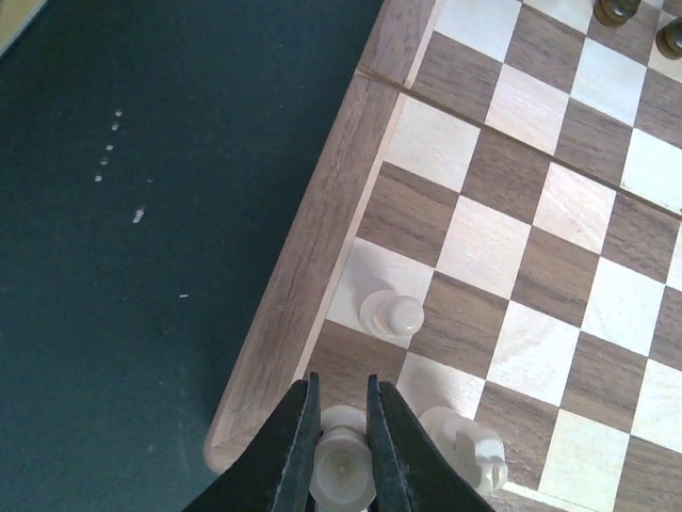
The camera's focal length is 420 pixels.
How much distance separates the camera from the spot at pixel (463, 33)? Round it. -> ~6in
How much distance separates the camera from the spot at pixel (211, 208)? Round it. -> ~6in
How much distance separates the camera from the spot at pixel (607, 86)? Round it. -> ~7in
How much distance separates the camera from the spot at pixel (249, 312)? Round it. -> ~6in
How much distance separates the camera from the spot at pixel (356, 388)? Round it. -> ~5in
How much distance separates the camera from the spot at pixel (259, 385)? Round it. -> ~5in
